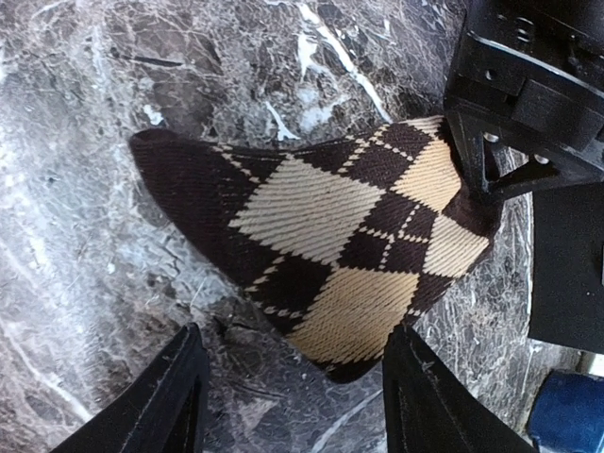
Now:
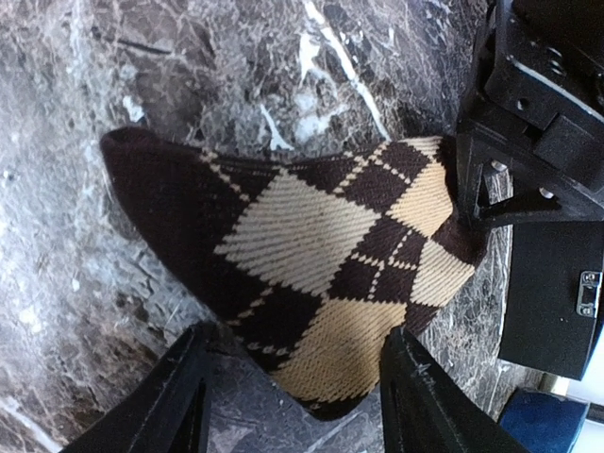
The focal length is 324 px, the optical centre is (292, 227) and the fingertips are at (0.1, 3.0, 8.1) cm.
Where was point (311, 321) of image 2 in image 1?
[322, 287]
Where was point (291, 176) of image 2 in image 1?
[297, 160]
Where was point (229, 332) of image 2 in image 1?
[251, 307]
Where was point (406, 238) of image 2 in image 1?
[414, 212]
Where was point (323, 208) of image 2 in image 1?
[329, 186]
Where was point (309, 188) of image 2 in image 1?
[314, 170]
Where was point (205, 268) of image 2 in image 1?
[222, 240]
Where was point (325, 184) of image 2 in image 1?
[329, 166]
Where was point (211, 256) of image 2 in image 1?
[227, 229]
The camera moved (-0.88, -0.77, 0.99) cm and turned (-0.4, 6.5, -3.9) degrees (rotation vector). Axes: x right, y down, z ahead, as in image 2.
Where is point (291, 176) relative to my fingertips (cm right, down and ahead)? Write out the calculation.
Same point in image 1: (297, 160)
Lens distortion: small
Corrected for the turn = (297, 160) rotated by (0.4, -6.5, 3.9) degrees = (265, 157)
Disparity in x = 265 - 291 = -26 px
Pixels from centre = 265 - 292 = -27 px
Depth = (focal length * move right - pixels from centre * move ahead) / disparity = (324 * (-0.88) - (-27) * 0.99) / (-26) = (-285.12 - (-26.73)) / (-26) = -258.39 / (-26) = 9.9 cm
Right of the camera = (x - centre x) * depth / focal length = (291 - 292) * 9.9 / 324 = 0.0 cm
Down from the camera = (y - centre y) * depth / focal length = (176 - 227) * 9.9 / 324 = -1.6 cm
From the fingertips = (right, down, depth) - fingertips = (0.0, -1.6, 9.9) - (0.1, 3.0, 8.1) = (-0.1, -4.6, 1.8) cm
Is that point where the fingertips would close? no
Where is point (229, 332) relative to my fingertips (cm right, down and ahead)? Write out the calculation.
Same point in image 1: (251, 307)
Lens distortion: too large to triangulate
Estimated depth: about 9.8 cm
Right of the camera: about -2.0 cm
Down from the camera: about 3.4 cm
From the fingertips = (right, down, depth) - fingertips = (-2.0, 3.4, 9.8) - (0.1, 3.0, 8.1) = (-2.1, 0.4, 1.7) cm
Is that point where the fingertips would close? maybe
